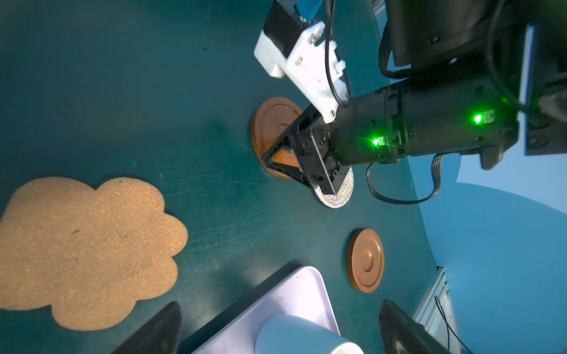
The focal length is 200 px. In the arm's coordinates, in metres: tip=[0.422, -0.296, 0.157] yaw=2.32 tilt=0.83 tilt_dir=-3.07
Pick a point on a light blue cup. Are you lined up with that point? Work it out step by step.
Light blue cup: pixel (294, 334)
Spot straight below the gripper: (202, 265)
Error right in the picture ≈ 0.083 m
Error up in the picture ≈ -0.066 m
Picture right, in the arm's axes = (cos(yaw), sin(yaw)) = (cos(2.32), sin(2.32)) = (-0.681, 0.732)
Picture up, in the arm's axes = (-sin(yaw), cos(yaw)) = (-0.732, -0.681)
Move = error right * picture right + error up * picture up = 0.083 * (-0.681, 0.732) + (-0.066) * (-0.732, -0.681) = (-0.008, 0.106) m
Goal = tip + move = (0.422, -0.296) + (-0.008, 0.106) = (0.414, -0.190) m
Distance to move = sqrt((-0.008)^2 + 0.106^2) = 0.106 m
Lined up (within 0.02 m)? 0.106 >= 0.02, so no
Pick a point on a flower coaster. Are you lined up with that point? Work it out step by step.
Flower coaster: pixel (86, 251)
Spot straight below the gripper: (202, 265)
Error right in the picture ≈ -0.091 m
Error up in the picture ≈ 0.020 m
Picture right, in the arm's axes = (cos(yaw), sin(yaw)) = (cos(2.32), sin(2.32)) = (-0.681, 0.732)
Picture up, in the arm's axes = (-sin(yaw), cos(yaw)) = (-0.732, -0.681)
Move = error right * picture right + error up * picture up = -0.091 * (-0.681, 0.732) + 0.020 * (-0.732, -0.681) = (0.047, -0.080) m
Goal = tip + move = (0.422, -0.296) + (0.047, -0.080) = (0.469, -0.376) m
Distance to move = sqrt(0.047^2 + (-0.080)^2) = 0.093 m
Lined up (within 0.02 m)? 0.093 >= 0.02, so no
